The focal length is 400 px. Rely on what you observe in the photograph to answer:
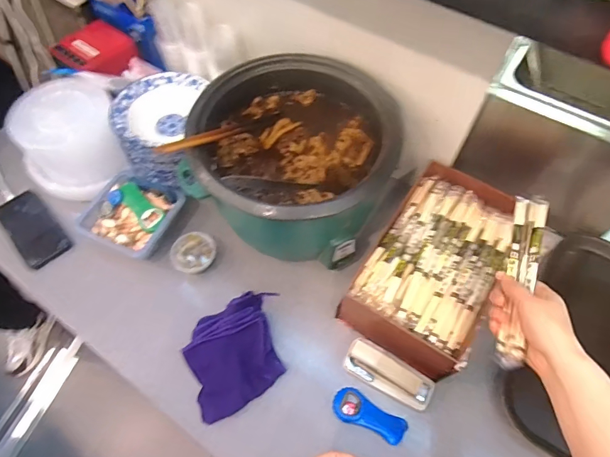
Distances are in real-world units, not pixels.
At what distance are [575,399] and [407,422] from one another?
252 millimetres

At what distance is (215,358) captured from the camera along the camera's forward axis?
0.578 m

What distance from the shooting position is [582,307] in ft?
2.039

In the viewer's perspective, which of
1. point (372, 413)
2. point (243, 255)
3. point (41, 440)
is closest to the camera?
point (372, 413)

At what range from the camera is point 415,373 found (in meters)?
0.564

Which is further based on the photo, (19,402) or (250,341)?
(19,402)

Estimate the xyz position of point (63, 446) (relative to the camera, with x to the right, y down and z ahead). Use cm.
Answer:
(-74.6, 67.5, 123.6)

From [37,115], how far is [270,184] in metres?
0.437

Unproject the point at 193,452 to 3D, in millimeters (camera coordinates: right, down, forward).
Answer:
(-339, 678, 1210)

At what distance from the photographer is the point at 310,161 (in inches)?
22.89

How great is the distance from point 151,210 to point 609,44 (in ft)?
2.027

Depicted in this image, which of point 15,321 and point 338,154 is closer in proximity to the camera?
point 338,154

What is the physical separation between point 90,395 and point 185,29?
3.893 feet

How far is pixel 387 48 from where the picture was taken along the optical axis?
582 millimetres

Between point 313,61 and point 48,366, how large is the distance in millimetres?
1288

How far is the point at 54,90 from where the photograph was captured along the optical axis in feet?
2.254

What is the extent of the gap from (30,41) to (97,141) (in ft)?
0.774

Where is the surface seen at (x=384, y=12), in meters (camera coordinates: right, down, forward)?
(0.107, -0.291, 0.538)

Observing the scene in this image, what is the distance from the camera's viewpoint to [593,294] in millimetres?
625

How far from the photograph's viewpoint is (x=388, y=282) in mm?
565

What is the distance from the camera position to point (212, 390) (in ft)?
1.830

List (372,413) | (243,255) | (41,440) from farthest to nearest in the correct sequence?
(41,440) > (243,255) > (372,413)
